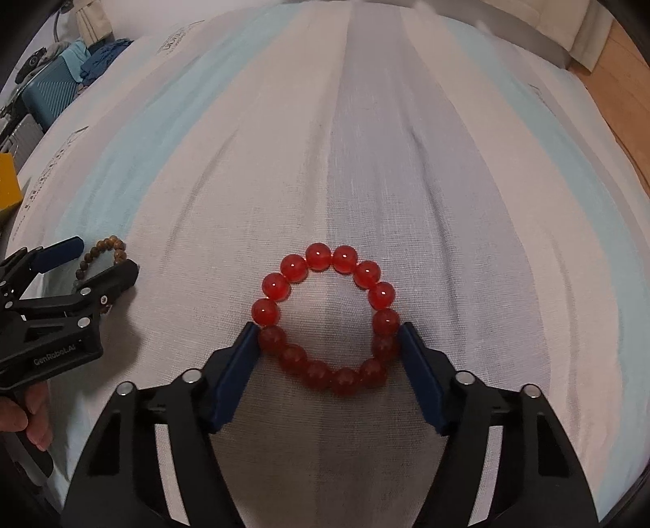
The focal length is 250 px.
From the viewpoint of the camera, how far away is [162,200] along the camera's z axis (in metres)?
0.150

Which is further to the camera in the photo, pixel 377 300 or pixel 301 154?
pixel 301 154

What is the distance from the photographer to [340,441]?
0.096 m

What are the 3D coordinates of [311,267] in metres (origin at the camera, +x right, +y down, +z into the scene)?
(-0.011, 0.001, 0.129)

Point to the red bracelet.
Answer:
(328,319)

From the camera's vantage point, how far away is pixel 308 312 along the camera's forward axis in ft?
0.400

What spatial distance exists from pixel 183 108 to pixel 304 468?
0.347m

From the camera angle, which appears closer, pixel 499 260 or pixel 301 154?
pixel 499 260

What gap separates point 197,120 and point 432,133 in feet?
0.761

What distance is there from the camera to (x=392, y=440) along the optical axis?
0.096m

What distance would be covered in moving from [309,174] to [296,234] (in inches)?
1.93

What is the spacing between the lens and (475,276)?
0.134 metres

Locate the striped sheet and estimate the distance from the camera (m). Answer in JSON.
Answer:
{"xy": [365, 142], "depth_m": 0.181}

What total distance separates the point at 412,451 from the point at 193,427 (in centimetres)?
10.1

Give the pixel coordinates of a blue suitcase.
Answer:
(46,99)

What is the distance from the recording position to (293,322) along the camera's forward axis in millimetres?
119

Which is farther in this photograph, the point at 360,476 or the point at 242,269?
the point at 242,269

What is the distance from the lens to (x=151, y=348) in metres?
0.107

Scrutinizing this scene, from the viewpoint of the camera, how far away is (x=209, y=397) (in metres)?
0.064

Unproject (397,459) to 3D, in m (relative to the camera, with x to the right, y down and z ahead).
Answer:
(0.032, 0.094, 0.092)
